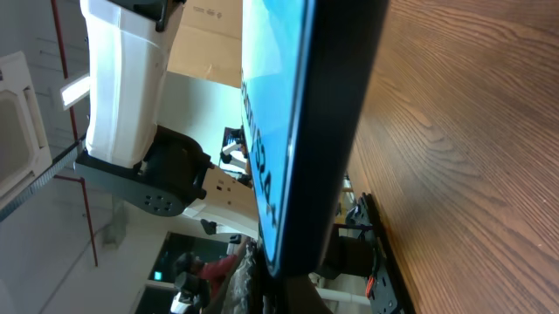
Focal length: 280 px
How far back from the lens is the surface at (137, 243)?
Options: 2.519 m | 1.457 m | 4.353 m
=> 4.353 m
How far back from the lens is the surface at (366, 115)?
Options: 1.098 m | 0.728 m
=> 0.728 m
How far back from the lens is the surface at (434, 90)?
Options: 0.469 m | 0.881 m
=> 0.469 m
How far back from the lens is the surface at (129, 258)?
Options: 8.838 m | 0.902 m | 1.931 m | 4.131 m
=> 4.131 m
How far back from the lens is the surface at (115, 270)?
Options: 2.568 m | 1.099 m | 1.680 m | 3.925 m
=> 3.925 m
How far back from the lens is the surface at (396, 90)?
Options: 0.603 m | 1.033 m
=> 0.603 m
